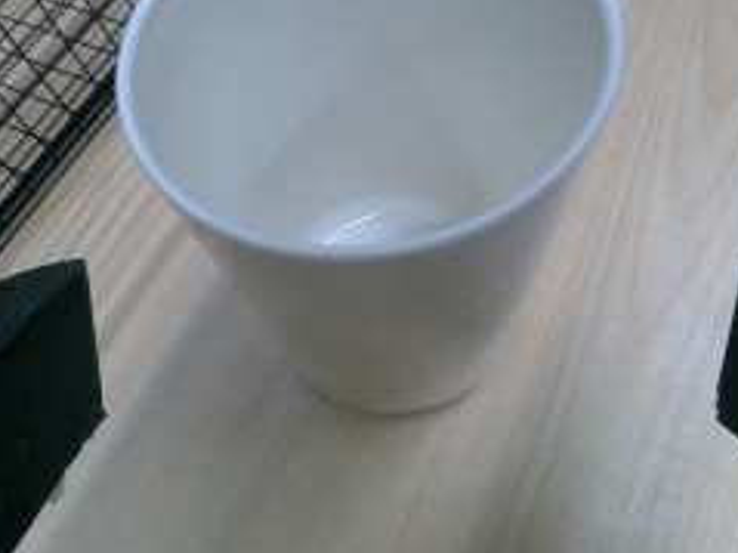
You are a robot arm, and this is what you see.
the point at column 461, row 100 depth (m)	0.15
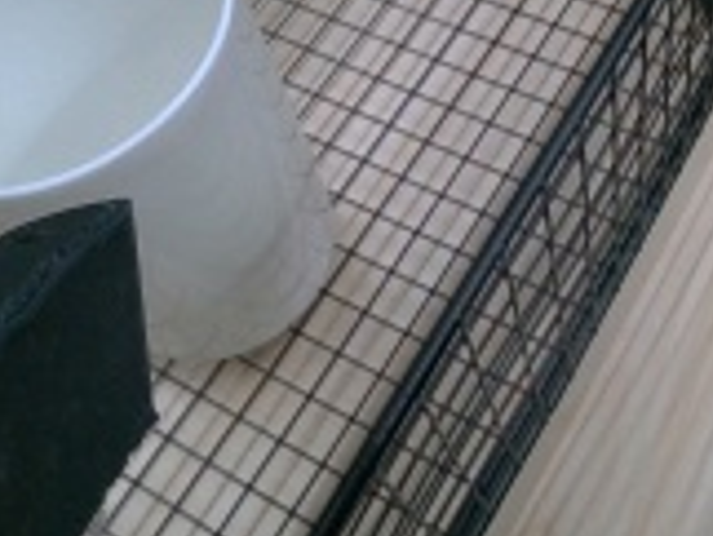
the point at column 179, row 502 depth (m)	0.25
